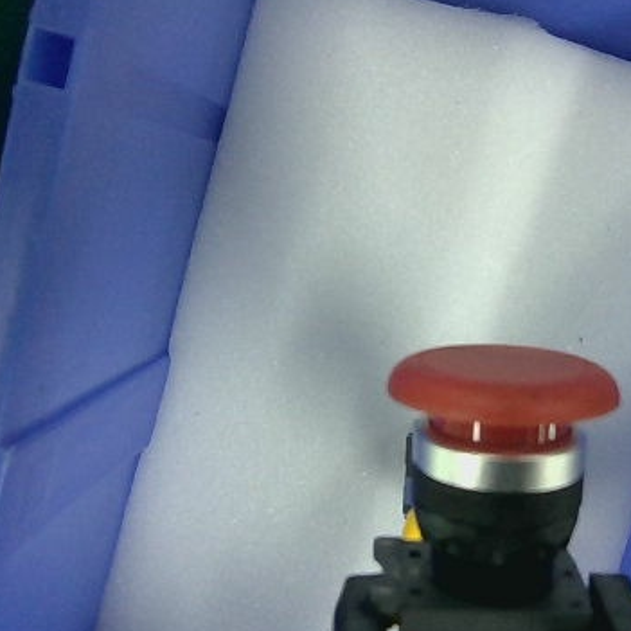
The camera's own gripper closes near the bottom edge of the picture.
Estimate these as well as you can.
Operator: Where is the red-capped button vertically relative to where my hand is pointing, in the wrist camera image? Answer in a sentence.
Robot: Aligning the fingers with the red-capped button, as seen in the wrist camera, takes a vertical move of 4.6 cm up.
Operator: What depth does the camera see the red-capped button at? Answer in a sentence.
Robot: The z-distance from the camera to the red-capped button is 14.8 cm.
